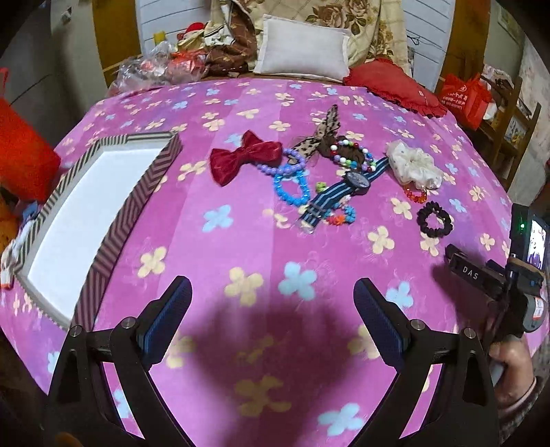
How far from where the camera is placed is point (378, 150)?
35.0cm

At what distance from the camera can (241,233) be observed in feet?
0.774

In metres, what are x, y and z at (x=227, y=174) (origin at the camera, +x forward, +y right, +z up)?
(0.277, -0.060, 0.068)

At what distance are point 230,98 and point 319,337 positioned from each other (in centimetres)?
54.1

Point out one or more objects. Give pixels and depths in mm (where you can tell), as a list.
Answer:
- watch (358,181): 276 mm
- box (86,220)
- leopard bow (321,136): 326 mm
- bed (241,248): 225 mm
- red bow (244,156): 294 mm
- hair tie (413,165)

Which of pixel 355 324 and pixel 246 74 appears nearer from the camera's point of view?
pixel 355 324

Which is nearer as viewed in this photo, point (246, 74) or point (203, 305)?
point (203, 305)

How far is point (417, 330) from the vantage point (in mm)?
62

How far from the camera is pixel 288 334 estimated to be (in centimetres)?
17.4

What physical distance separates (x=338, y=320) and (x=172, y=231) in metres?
0.207

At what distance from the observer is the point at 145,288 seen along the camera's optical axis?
7.53 inches

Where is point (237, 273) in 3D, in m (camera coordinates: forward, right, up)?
(0.208, -0.035, -0.049)

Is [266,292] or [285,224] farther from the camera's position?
[285,224]

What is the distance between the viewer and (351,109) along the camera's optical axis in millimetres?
457

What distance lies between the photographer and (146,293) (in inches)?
7.41

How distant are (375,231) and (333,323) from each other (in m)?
0.125

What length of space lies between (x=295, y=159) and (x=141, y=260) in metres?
0.250

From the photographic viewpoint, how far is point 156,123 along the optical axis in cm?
40.2
